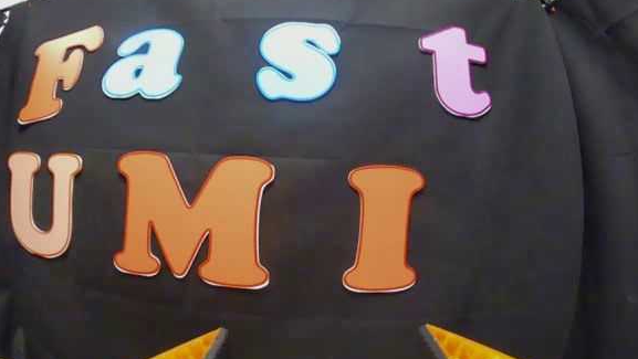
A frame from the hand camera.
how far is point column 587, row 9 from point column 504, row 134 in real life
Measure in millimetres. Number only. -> 505
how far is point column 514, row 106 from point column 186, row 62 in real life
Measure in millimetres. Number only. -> 779
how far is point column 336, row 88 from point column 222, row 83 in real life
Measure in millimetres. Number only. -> 248
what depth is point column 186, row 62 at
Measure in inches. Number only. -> 29.9
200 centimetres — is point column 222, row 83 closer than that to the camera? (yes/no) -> Yes
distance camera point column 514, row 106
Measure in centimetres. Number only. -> 76.1
